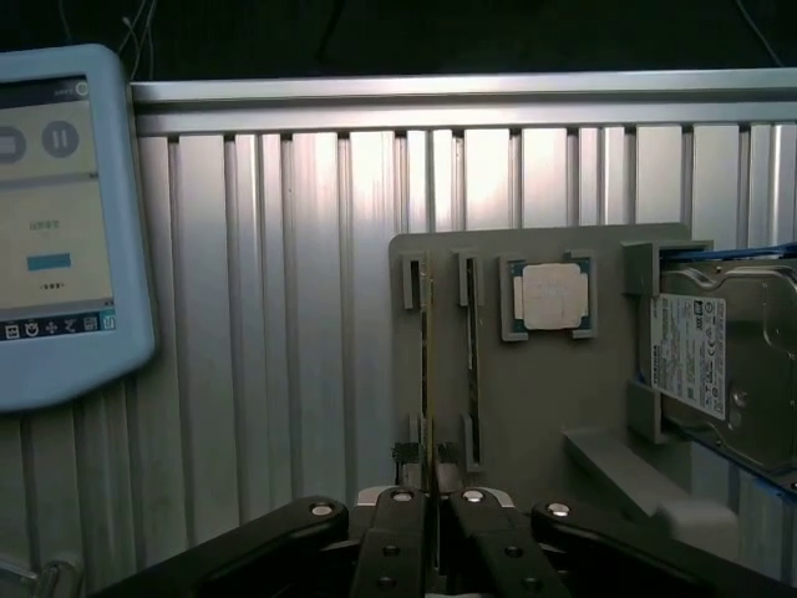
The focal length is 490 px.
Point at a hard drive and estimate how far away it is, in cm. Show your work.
Pixel: (704, 356)
Opposite edges: (719, 252), (719, 450)
Apparent size = 450 - 252 = 198 px
Actual size ≈ 10.3 cm
Distance = focal length * actual size / apparent size = 490 * 10.3 / 198 = 25.5 cm
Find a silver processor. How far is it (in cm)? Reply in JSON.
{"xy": [548, 297], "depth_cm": 32.2}
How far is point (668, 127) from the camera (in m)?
0.338
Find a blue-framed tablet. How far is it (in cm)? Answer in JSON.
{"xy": [56, 223], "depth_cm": 31.4}
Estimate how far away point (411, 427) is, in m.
0.342
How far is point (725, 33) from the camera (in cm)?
113.6
